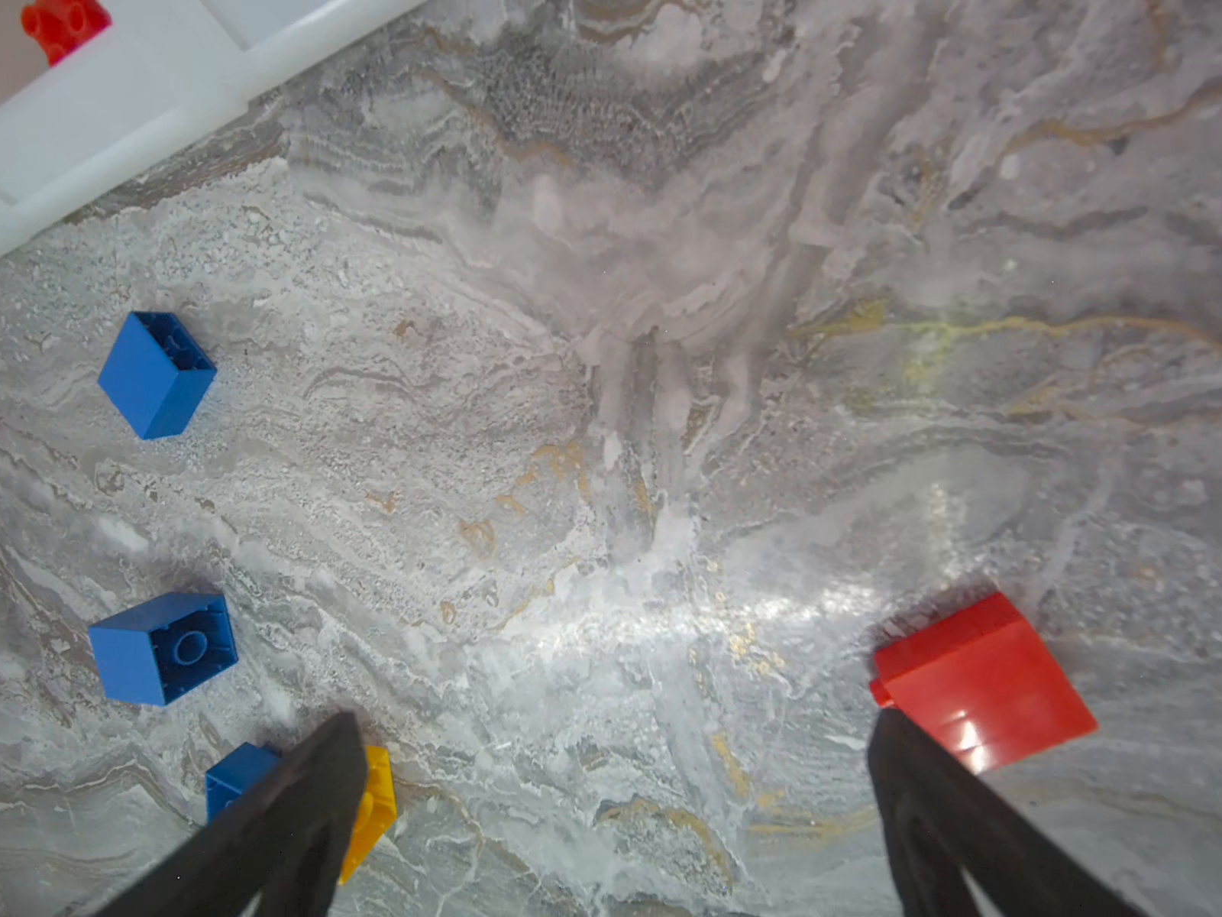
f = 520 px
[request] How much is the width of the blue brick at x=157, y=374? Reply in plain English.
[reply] The physical width of the blue brick at x=157, y=374 comes out to 4 centimetres.
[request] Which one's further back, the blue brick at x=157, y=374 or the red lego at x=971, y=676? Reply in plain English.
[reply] Checking the blue brick at x=157, y=374 against the red lego at x=971, y=676, the farther from the camera turns out to be the blue brick.
